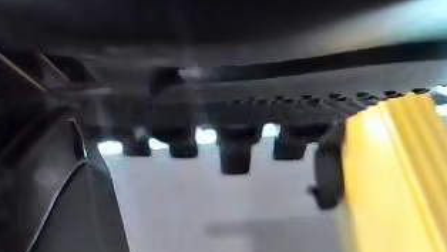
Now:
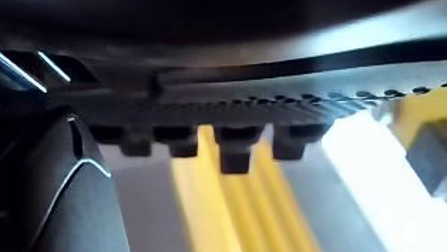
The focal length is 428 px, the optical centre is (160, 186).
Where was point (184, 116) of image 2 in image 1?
on the gripper
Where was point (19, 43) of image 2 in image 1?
on the gripper
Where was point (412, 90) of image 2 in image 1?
on the gripper
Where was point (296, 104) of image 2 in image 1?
on the gripper
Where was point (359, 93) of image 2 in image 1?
on the gripper
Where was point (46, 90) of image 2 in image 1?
on the gripper
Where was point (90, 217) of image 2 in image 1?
moved
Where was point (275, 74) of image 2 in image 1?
on the gripper
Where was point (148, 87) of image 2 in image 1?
on the gripper
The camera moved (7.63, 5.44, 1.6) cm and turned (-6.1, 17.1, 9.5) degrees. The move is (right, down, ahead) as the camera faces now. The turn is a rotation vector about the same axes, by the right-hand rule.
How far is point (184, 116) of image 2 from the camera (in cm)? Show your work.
In image 1: it moves with the camera, so can't triangulate
Depth ≈ 8.5 cm
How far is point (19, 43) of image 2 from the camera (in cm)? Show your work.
In image 1: it moves with the camera, so can't triangulate
Depth ≈ 5.8 cm
